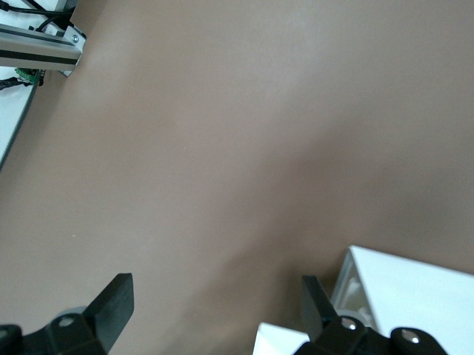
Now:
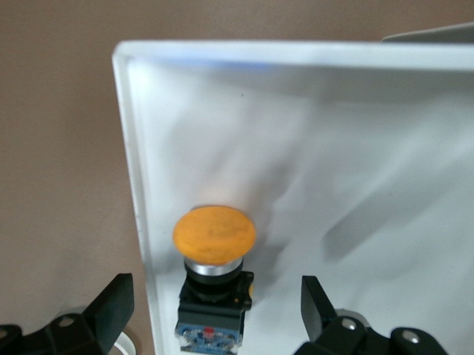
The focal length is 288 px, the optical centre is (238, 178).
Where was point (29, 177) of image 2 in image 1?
hidden
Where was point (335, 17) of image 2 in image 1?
[325, 227]
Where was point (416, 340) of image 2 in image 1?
on the gripper
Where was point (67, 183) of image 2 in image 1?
[143, 282]
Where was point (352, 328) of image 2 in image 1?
on the gripper
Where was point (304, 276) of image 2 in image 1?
on the gripper
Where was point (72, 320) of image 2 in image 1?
on the gripper
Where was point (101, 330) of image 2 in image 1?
on the gripper
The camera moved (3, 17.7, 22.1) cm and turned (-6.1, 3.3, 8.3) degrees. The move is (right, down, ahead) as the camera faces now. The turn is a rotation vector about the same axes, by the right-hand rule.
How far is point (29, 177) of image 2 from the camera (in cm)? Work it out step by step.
In image 1: hidden, so can't triangulate
Estimated depth ≈ 39.4 cm
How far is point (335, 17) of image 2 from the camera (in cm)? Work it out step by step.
In image 1: (325, 227)
Lens distortion: small
Corrected for the turn = (325, 227) rotated by (6.1, -3.3, -8.3) degrees = (310, 184)
Disparity in y = 184 - 17 = 167 px
Pixels from centre = 184 - 178 = 6 px
Depth = (focal length · move down - pixels from centre · move ahead) / disparity = (288 · 17.7 - 6 · 22.1) / 167 = (5097.6 - 132.6) / 167 = 4965 / 167 = 29.7 cm
